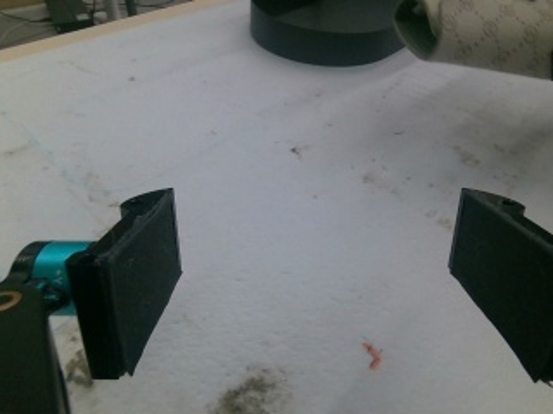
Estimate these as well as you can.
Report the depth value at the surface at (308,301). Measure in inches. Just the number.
6.8
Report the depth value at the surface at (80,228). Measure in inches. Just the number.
7.7
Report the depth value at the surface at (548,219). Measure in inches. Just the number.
8.5
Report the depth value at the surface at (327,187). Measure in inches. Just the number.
8.9
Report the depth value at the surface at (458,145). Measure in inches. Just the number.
10.3
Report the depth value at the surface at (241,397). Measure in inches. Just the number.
5.6
